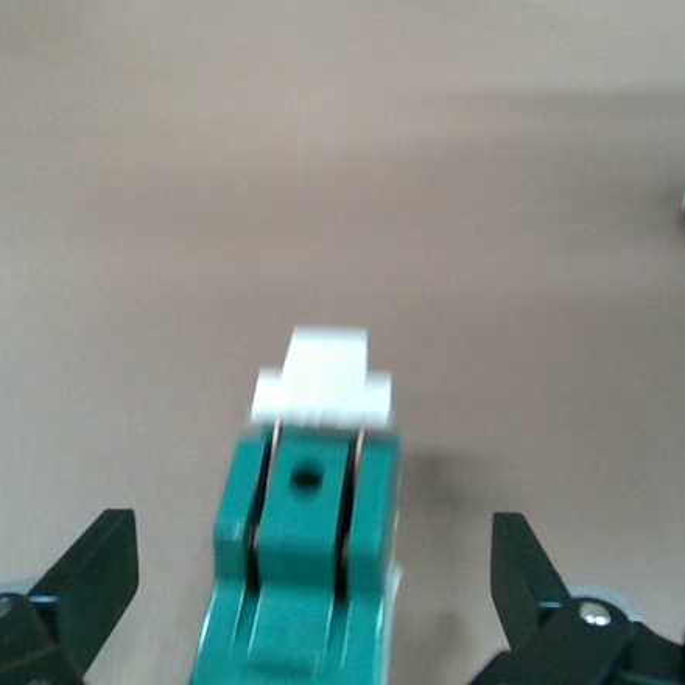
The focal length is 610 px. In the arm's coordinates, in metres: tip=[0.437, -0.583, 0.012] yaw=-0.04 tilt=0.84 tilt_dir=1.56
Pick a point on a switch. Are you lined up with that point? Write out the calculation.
Switch: pixel (307, 553)
Going straight down, the gripper lands at: (314, 546)
Error right in the image ≈ 0.001 m
Error up in the image ≈ -0.011 m
Image right, in the arm's axes = (cos(yaw), sin(yaw)) = (cos(-0.04), sin(-0.04)) = (0.999, -0.040)
Image up, in the arm's axes = (-sin(yaw), cos(yaw)) = (0.040, 0.999)
Move = error right × image right + error up × image up = 0.001 × (0.999, -0.040) + (-0.011) × (0.040, 0.999) = (0.001, -0.011) m
Goal = tip + move = (0.437, -0.583) + (0.001, -0.011) = (0.438, -0.594) m
Length of the move = √(0.001² + (-0.011)²) = 0.011 m
Lined up (within 0.02 m)? 0.011 < 0.02, so yes
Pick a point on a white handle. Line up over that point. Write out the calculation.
White handle: pixel (321, 380)
Going straight down, the gripper lands at: (314, 546)
Error right in the image ≈ 0.004 m
Error up in the image ≈ 0.035 m
Image right, in the arm's axes = (cos(yaw), sin(yaw)) = (cos(-0.04), sin(-0.04)) = (0.999, -0.040)
Image up, in the arm's axes = (-sin(yaw), cos(yaw)) = (0.040, 0.999)
Move = error right × image right + error up × image up = 0.004 × (0.999, -0.040) + 0.035 × (0.040, 0.999) = (0.005, 0.035) m
Goal = tip + move = (0.437, -0.583) + (0.005, 0.035) = (0.442, -0.548) m
Length of the move = √(0.005² + 0.035²) = 0.035 m
Lined up before moving (within 0.02 m)? 0.035 ≥ 0.02, so no
